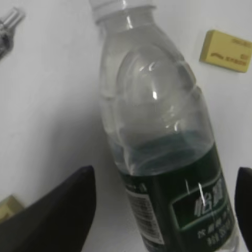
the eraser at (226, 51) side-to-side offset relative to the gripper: right by 40 millimeters
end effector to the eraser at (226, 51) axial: 66 millimeters
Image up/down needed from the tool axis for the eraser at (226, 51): up
